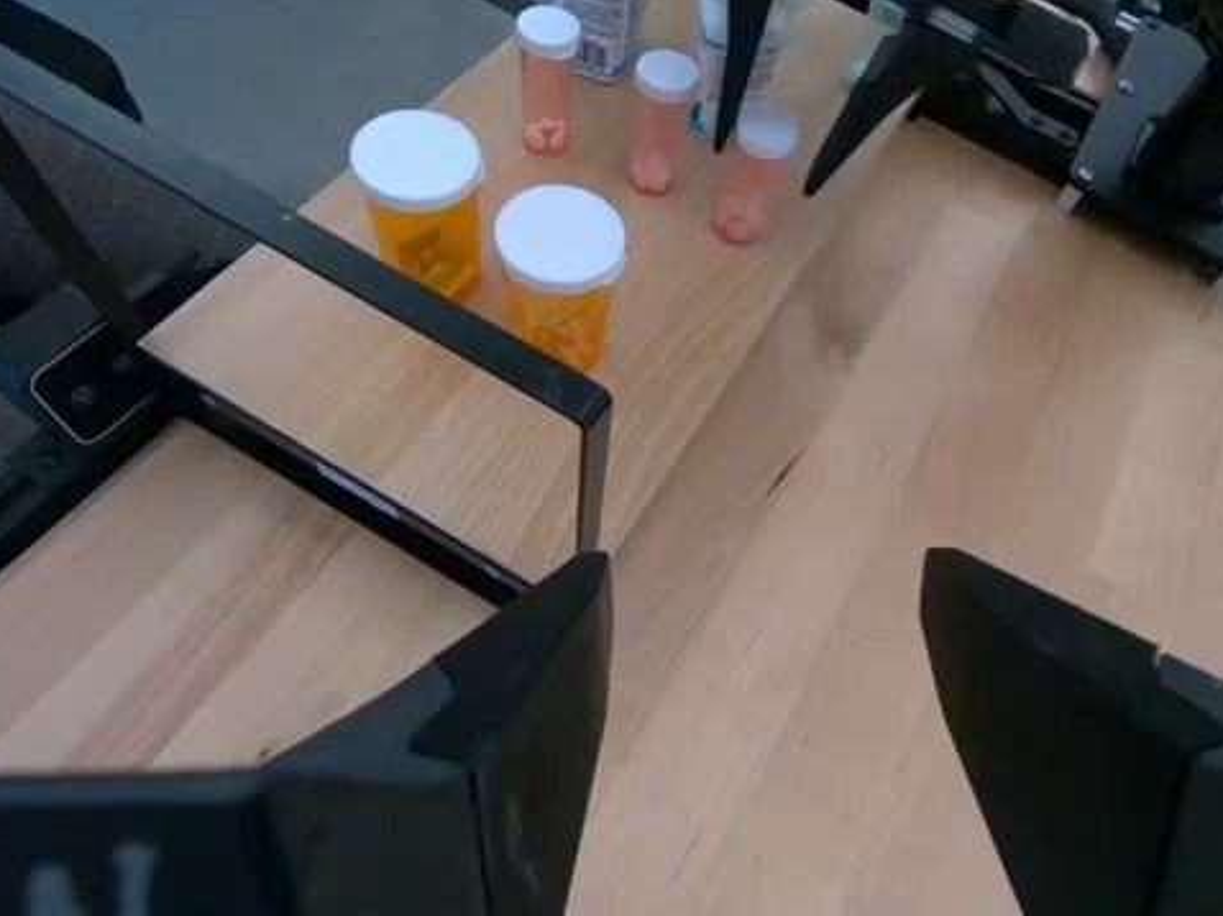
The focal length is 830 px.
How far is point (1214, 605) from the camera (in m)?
0.393
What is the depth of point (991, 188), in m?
0.516
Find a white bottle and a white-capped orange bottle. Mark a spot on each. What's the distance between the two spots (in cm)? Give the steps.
White bottle: pixel (599, 31), depth ≈ 39.4 cm
White-capped orange bottle: pixel (669, 75), depth ≈ 34.6 cm
Difference across the image ≈ 5.6 cm
Depth difference = 39.4 − 34.6 = 4.8 cm
Straight-line distance = √(difference across the image² + depth difference²) = √(5.6² + 4.8²) = 7.4 cm
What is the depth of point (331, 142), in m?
1.558
